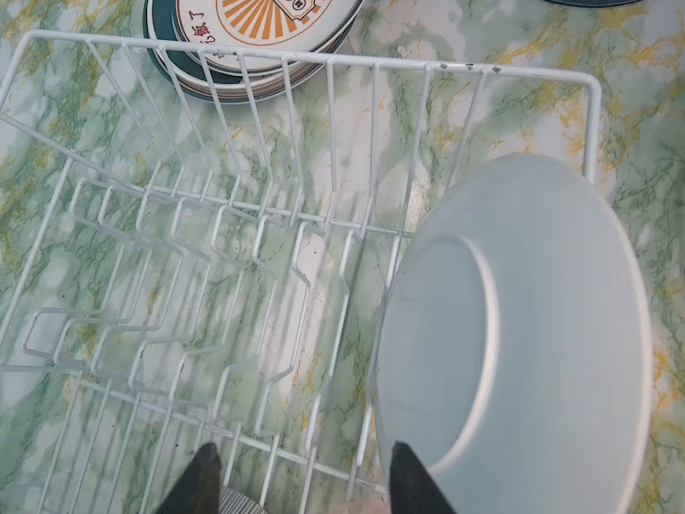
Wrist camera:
Query: Which sideways direction is away from the dish rack at 189,287 for the gripper, left or right?
Result: Right.
Query: Along the gripper's pointing axis, does a displacement of 10 cm leave the fingertips short of the plane level with the dish rack at 189,287?
Result: Yes.
